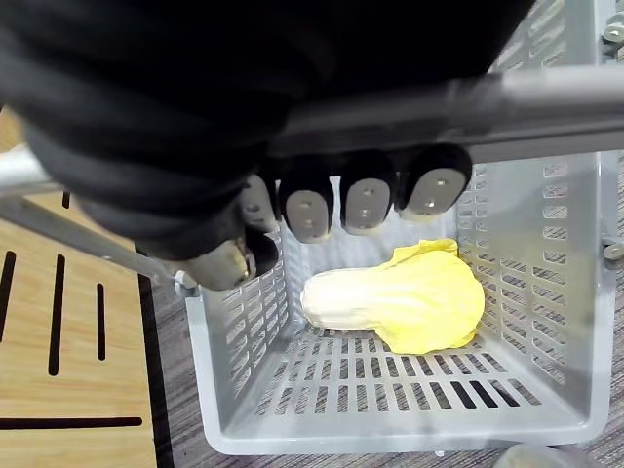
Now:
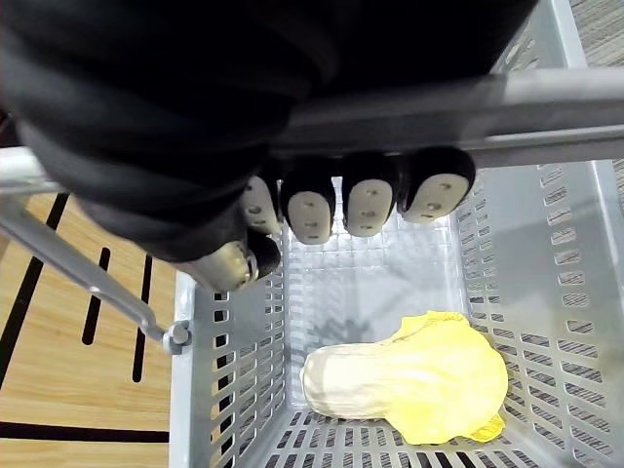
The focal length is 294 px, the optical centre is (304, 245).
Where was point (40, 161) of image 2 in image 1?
on the gripper
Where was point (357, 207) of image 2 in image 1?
on the gripper
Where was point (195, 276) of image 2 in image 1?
on the gripper
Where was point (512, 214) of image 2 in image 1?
hidden
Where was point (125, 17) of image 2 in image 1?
on the gripper
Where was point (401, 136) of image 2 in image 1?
on the gripper
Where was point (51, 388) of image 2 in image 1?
out of view
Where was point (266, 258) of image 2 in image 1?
on the gripper
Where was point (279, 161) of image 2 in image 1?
on the gripper
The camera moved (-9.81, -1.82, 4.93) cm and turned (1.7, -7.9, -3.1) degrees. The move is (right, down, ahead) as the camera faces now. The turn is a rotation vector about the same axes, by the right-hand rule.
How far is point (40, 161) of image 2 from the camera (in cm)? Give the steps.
Same point in image 1: it moves with the camera, so can't triangulate
Depth: about 5.1 cm
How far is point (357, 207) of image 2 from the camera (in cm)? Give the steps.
Same point in image 1: it moves with the camera, so can't triangulate
Depth: about 8.9 cm
